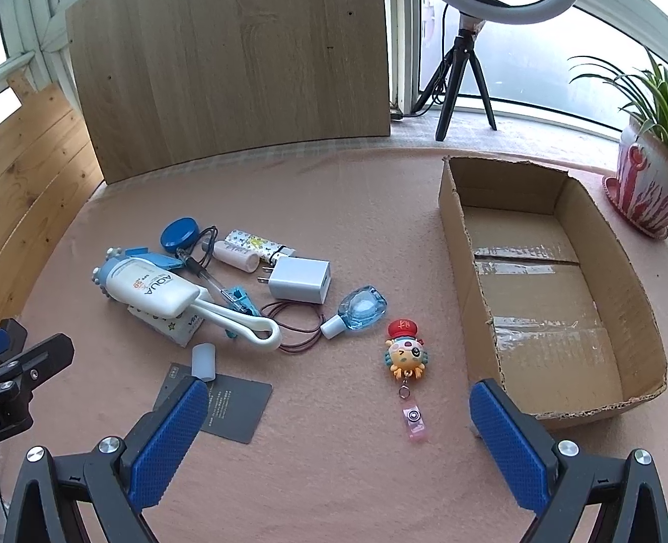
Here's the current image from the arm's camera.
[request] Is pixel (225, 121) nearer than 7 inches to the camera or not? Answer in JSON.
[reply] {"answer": false}
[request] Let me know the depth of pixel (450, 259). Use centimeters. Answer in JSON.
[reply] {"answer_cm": 28.4}
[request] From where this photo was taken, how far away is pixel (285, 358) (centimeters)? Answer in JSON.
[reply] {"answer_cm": 23.5}
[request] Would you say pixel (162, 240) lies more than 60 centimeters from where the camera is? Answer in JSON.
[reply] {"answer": false}
